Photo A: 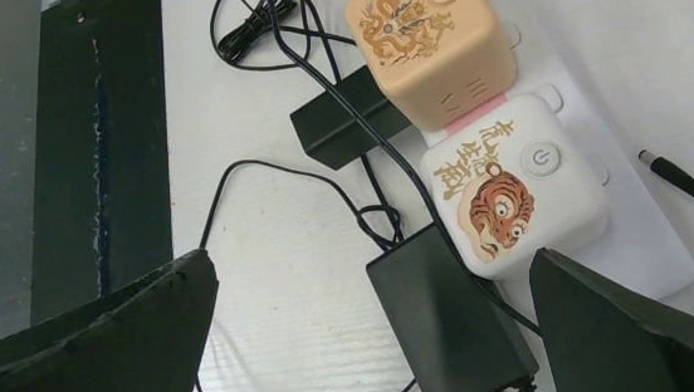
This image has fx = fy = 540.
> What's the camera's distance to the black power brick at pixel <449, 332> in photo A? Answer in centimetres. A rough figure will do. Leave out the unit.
22
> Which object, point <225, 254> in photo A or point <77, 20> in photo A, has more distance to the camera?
point <77, 20> in photo A
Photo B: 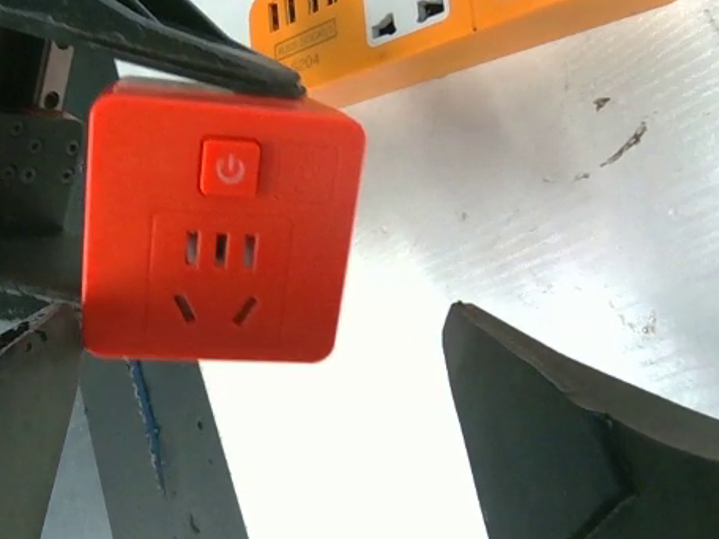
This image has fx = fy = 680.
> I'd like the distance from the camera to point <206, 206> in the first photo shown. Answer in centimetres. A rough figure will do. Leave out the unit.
36
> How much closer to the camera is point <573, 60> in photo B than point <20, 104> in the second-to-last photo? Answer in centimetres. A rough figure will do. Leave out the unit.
23
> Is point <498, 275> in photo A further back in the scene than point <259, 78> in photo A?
no
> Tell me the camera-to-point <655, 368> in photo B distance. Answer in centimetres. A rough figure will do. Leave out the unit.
22
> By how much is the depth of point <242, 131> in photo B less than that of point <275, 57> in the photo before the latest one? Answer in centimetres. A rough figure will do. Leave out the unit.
23
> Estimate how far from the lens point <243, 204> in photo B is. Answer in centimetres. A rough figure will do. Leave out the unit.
14
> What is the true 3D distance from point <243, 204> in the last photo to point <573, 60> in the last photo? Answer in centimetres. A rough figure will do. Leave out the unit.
14
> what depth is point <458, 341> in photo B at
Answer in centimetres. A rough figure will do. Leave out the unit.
15
